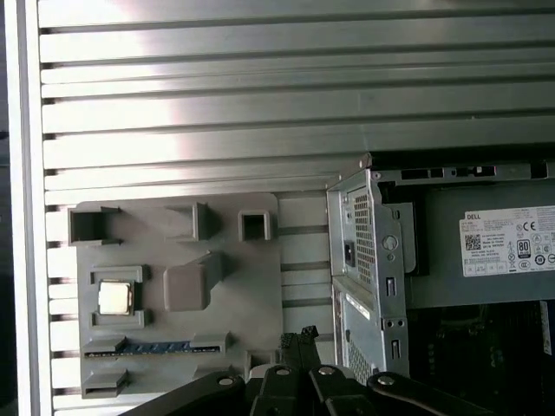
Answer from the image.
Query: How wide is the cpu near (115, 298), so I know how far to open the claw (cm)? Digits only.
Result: 3.5
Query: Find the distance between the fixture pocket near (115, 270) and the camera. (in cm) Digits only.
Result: 35.8
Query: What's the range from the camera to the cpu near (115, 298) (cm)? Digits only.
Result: 35.4
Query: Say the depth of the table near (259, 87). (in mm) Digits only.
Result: 385
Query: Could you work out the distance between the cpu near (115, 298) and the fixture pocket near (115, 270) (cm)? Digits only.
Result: 2.8
